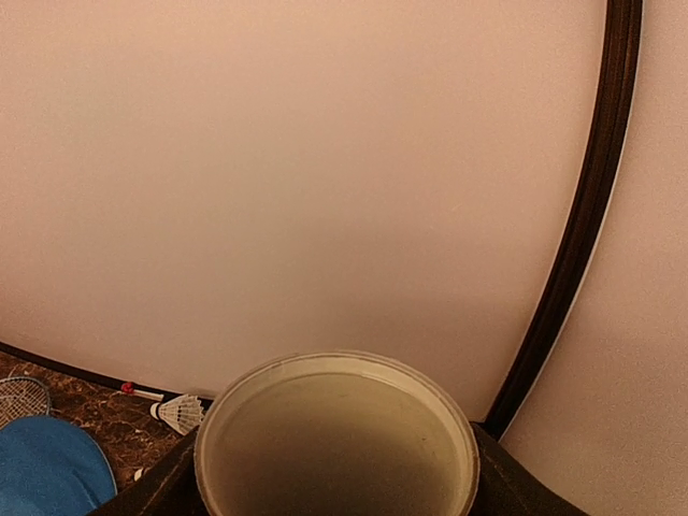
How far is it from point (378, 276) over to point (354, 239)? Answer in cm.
about 5.5 cm
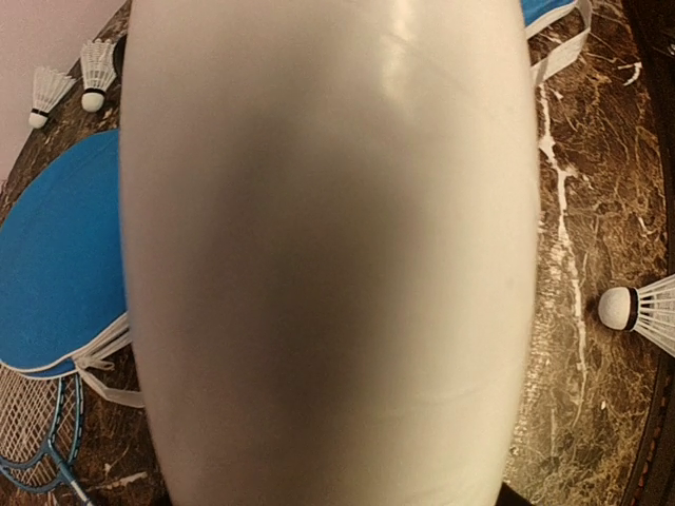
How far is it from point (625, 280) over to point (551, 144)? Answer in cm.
about 11.1 cm
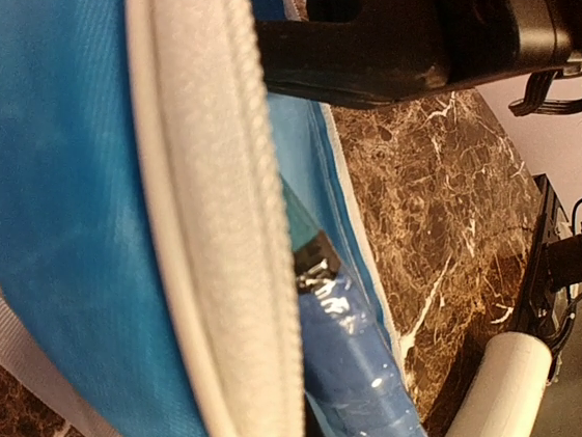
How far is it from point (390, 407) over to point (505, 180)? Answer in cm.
about 42.7 cm
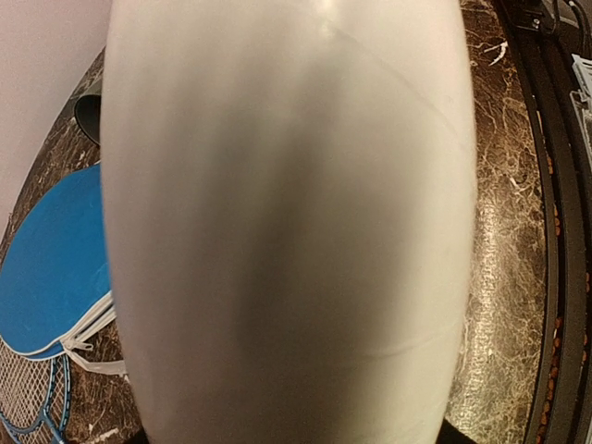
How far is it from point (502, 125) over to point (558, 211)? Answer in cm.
about 9.0 cm
